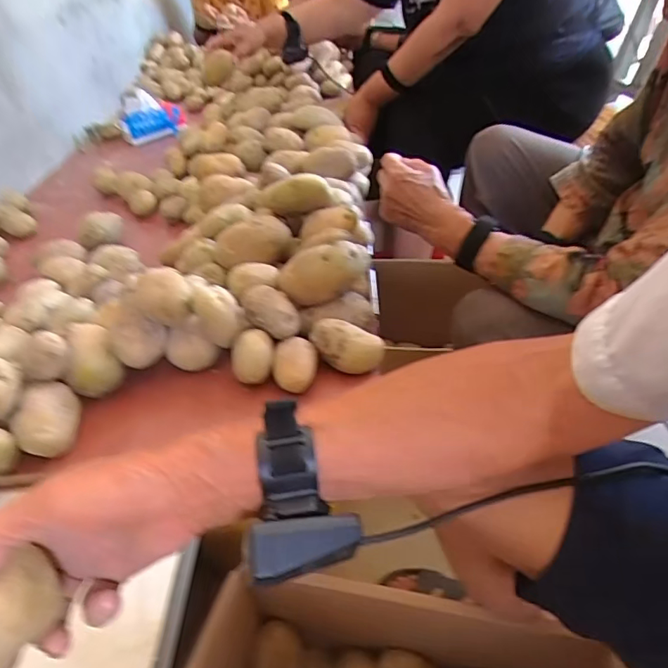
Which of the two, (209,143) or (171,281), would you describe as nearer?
(171,281)

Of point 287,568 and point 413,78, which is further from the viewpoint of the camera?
point 413,78

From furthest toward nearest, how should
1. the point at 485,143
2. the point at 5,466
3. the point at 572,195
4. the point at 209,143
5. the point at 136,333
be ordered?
the point at 209,143
the point at 485,143
the point at 572,195
the point at 136,333
the point at 5,466

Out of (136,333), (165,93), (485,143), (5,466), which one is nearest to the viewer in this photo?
(5,466)

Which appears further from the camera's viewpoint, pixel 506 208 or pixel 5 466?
pixel 506 208

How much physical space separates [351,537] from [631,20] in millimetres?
1437

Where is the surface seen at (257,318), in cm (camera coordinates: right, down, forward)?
(-8.7, -1.7, 56.8)

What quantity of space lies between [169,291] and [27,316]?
0.241 m

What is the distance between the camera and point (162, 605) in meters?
0.404

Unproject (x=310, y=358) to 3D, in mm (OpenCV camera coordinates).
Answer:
(-26, 27, 549)

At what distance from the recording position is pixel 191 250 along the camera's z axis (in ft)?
2.304

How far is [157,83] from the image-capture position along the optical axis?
1637mm

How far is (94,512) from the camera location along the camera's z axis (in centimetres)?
28.2

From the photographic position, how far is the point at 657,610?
1.090 feet

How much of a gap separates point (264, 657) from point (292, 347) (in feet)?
1.247

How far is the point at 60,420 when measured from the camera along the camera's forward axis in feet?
1.693

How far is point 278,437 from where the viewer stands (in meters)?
0.311

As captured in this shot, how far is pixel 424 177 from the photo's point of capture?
0.635 metres

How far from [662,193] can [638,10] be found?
35.06 inches

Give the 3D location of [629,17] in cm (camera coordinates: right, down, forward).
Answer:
(70.5, -75.6, 119.9)

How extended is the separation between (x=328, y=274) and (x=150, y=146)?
3.076 feet

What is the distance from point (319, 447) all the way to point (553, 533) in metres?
0.181

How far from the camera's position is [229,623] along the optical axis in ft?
1.815
